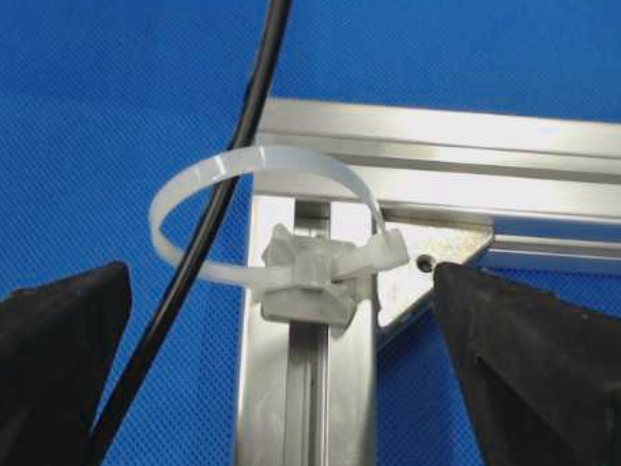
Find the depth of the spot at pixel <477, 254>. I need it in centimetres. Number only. 21.0
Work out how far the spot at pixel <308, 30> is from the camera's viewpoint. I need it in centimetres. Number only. 26.5
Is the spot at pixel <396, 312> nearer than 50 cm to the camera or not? Yes.
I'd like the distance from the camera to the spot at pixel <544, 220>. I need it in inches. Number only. 8.2
